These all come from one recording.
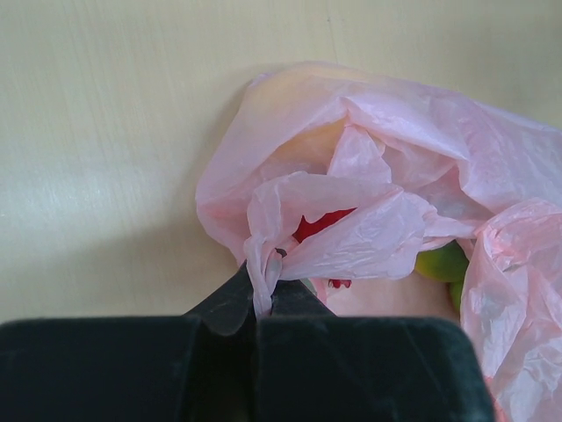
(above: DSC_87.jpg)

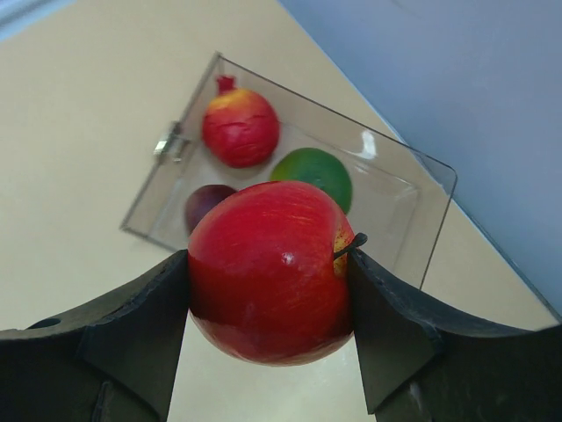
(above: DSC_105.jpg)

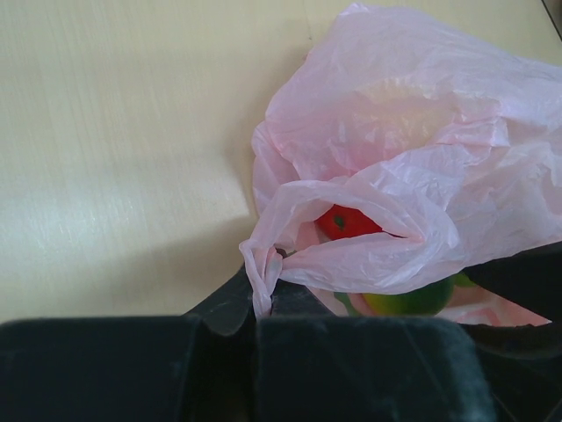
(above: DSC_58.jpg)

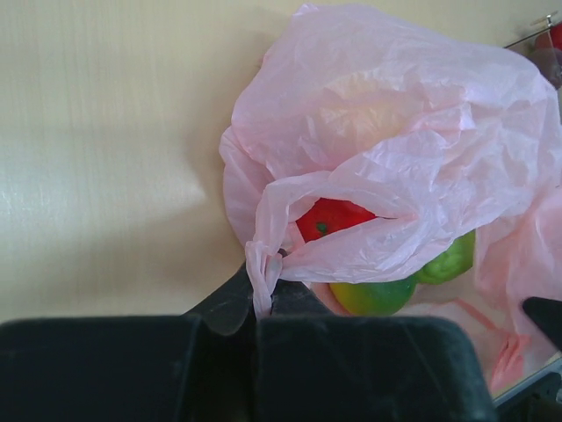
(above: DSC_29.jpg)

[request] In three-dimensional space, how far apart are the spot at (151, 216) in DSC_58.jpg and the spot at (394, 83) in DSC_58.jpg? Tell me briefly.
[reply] Close to 17.8 cm.
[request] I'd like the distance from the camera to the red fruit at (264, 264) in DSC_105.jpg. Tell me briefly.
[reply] 11.8 cm from the camera.
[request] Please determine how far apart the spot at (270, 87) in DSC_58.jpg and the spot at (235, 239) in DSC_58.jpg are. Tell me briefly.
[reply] Just about 12.6 cm.
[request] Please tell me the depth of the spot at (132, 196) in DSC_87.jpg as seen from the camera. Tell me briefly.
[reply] Roughly 22.4 cm from the viewpoint.
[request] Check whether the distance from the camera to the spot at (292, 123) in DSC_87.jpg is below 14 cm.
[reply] No.
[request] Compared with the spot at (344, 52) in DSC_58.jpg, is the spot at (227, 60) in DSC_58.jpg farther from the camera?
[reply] Yes.
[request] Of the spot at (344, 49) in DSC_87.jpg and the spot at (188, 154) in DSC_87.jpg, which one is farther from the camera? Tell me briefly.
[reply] The spot at (344, 49) in DSC_87.jpg is farther.
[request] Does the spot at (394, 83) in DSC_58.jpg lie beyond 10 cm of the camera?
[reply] Yes.
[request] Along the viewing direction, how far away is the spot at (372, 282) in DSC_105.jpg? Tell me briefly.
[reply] It's about 10.5 cm away.
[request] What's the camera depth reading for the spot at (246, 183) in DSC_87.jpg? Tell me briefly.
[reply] Roughly 21.8 cm from the viewpoint.
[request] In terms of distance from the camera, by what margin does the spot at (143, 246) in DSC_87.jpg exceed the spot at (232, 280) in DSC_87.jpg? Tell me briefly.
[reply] Around 12.4 cm deeper.
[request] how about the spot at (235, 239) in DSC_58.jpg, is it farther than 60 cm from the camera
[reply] No.
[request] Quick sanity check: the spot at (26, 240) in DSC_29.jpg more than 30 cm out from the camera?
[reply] No.
